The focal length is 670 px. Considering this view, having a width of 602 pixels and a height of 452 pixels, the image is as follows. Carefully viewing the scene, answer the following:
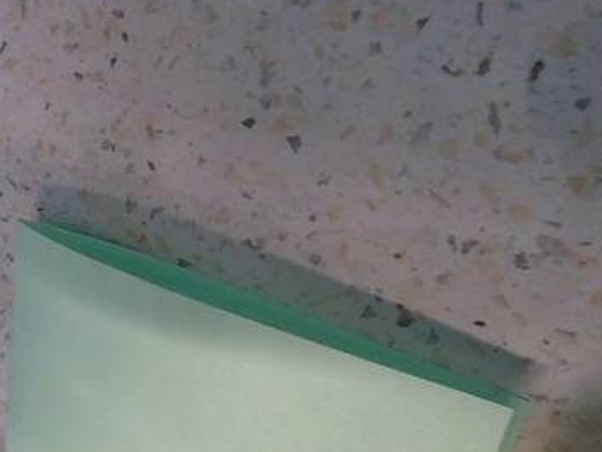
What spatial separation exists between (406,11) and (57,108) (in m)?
0.067

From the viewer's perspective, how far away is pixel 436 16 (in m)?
0.098

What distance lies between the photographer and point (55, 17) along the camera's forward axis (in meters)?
0.123

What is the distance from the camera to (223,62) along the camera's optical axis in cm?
11.1

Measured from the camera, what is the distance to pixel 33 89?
127 millimetres

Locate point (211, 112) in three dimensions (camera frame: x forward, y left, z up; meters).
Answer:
(0.113, 0.015, 0.019)

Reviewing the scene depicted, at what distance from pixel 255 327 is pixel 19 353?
0.060m

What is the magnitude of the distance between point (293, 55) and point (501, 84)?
3.1 cm

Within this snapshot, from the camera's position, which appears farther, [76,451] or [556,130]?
[76,451]

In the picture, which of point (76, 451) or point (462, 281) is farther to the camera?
point (76, 451)

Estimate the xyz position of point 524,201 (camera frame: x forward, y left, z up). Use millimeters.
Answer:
(97, -30, 3)

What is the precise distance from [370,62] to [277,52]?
0.015 m

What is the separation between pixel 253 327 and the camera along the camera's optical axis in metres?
0.116

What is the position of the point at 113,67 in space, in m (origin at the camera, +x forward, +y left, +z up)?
(0.119, 0.034, 0.028)

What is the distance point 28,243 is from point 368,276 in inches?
2.85

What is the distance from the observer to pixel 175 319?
0.122 metres

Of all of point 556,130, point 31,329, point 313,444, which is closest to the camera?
point 556,130

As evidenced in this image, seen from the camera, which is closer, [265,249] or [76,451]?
[265,249]

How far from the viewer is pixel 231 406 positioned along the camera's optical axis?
12.0 centimetres

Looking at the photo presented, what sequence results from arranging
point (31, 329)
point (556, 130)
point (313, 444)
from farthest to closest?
point (31, 329) > point (313, 444) > point (556, 130)

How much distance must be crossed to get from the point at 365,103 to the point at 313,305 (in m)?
0.033

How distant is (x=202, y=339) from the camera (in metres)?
0.121

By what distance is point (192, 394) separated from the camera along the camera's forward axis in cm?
12.3
